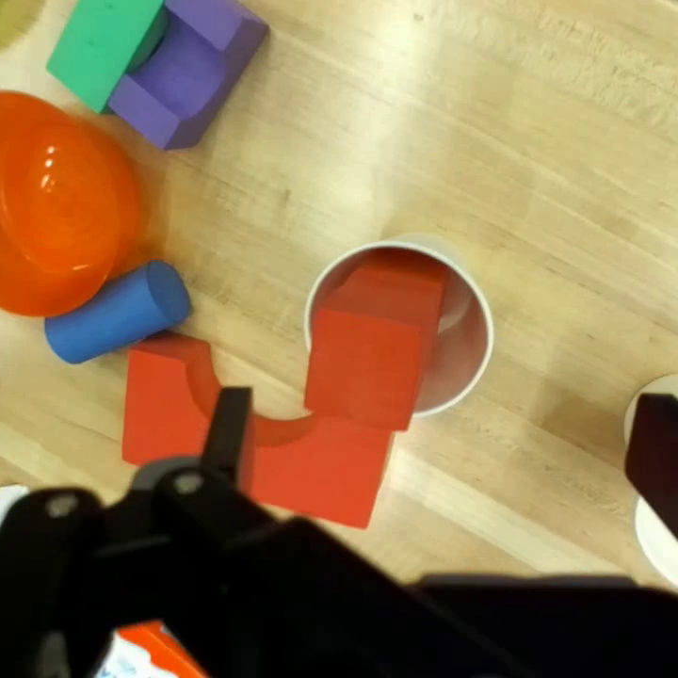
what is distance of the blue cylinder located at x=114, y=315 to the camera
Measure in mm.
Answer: About 377 mm.
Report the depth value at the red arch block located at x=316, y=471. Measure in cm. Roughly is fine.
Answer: About 38 cm.
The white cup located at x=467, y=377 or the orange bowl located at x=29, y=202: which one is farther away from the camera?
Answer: The orange bowl.
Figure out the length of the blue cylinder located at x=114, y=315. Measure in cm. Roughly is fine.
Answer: About 8 cm.
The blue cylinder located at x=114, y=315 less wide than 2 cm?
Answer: No.
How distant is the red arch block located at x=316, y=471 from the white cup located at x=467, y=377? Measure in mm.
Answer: About 120 mm.
